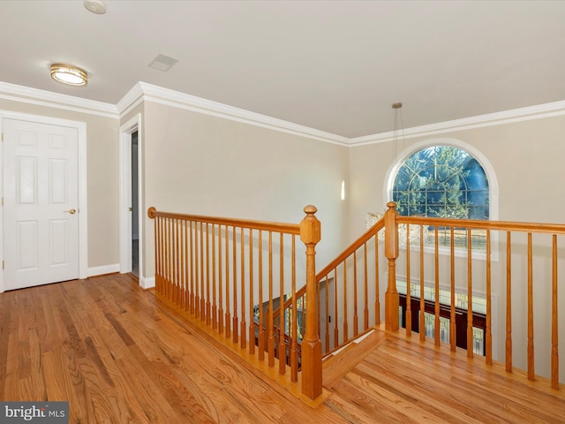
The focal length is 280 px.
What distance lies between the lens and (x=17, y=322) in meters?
2.35

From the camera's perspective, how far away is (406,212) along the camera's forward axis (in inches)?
213

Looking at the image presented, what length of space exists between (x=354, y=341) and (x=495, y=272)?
10.6ft

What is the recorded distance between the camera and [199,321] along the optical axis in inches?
94.0

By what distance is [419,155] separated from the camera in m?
5.18

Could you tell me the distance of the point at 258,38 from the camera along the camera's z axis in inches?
91.2

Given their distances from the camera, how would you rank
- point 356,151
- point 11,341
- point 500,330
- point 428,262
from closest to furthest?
point 11,341, point 500,330, point 428,262, point 356,151

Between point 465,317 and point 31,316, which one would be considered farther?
point 465,317

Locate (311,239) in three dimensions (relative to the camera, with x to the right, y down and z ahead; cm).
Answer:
(15, 15, 149)

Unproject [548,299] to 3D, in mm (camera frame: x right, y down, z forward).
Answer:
(3587, 1172, 3793)

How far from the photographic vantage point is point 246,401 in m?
1.48

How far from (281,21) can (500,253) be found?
443 cm

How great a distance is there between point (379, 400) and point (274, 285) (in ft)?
10.1

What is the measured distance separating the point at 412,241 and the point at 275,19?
4149mm

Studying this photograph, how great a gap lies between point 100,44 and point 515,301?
5831 millimetres

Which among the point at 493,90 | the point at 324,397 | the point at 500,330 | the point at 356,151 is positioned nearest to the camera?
the point at 324,397

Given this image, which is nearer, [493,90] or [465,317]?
[493,90]

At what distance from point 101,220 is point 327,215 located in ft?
12.4

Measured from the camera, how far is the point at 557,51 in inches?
97.7

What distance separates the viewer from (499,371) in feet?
5.79

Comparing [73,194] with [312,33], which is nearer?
[312,33]

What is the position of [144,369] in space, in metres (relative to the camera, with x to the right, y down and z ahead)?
(-0.85, 0.97, 1.72)

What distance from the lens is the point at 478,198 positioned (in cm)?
452
